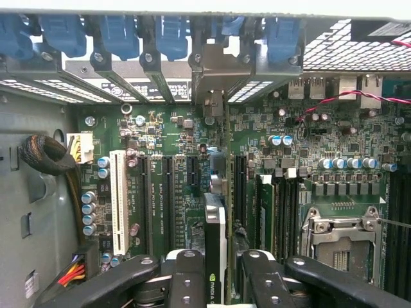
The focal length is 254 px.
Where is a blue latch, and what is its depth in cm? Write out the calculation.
Position in the image: (170, 32)
Edges: (155, 38), (185, 38)
Apparent size = 185 - 155 = 30 px
Physical size ≈ 1.1 cm
Distance = focal length · physical size / apparent size = 254 · 1.1 / 30 = 9.3 cm
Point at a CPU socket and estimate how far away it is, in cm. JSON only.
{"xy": [344, 241], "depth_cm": 22.8}
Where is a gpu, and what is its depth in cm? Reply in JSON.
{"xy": [217, 241], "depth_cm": 12.5}
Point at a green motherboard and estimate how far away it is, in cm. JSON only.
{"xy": [173, 134], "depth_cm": 21.5}
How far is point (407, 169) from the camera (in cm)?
22.1
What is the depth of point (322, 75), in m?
0.192
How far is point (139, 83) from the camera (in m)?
0.212
